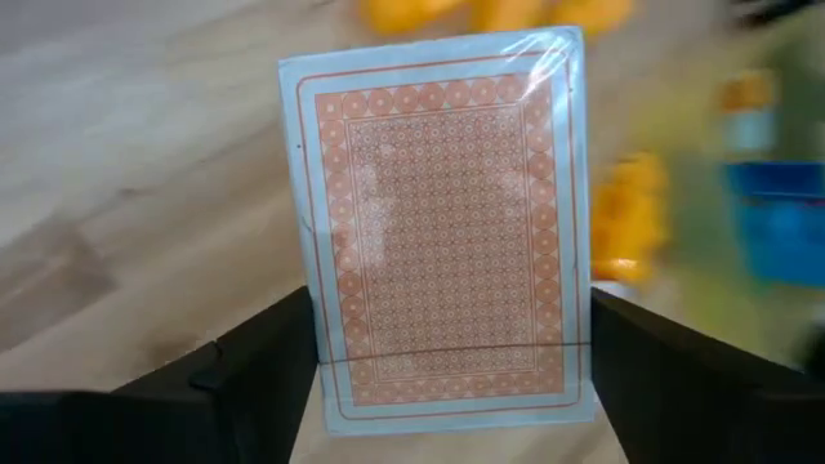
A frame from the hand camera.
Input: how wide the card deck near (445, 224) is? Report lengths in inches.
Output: 2.4 inches.
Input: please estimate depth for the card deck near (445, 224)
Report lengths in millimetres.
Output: 89 millimetres.
